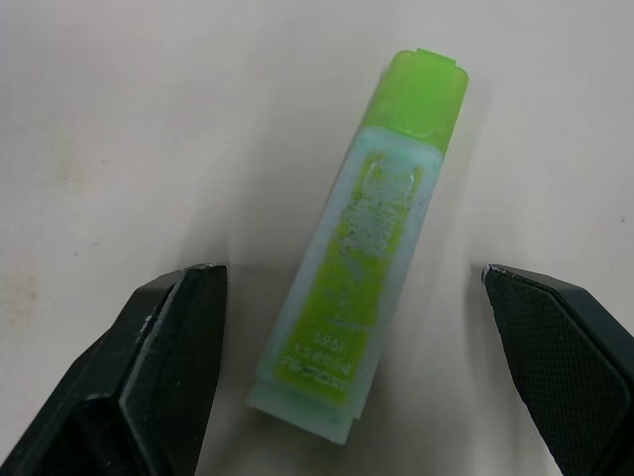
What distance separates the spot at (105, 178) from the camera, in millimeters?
Approximately 108 millimetres
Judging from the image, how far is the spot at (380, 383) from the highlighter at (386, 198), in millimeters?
Approximately 43 millimetres
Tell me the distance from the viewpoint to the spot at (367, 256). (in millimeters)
Approximately 89 millimetres
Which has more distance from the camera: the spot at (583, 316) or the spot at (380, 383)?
The spot at (380, 383)
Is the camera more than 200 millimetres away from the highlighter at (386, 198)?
No
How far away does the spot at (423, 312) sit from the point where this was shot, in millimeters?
Approximately 98 millimetres
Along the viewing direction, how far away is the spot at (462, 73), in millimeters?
Approximately 110 millimetres
